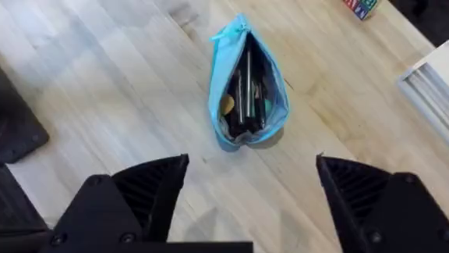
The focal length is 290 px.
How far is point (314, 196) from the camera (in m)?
0.485
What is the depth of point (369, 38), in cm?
59.1
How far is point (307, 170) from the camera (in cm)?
49.6
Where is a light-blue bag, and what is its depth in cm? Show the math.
Pixel: (229, 39)
Edges: (229, 24), (257, 142)
Size in the image = sqrt((257 - 229)^2 + (142 - 24)^2) = 121 px
Physical size: about 20.4 cm
Distance = focal length * physical size / size in the image = 290 * 20.4 / 121 = 48.9 cm
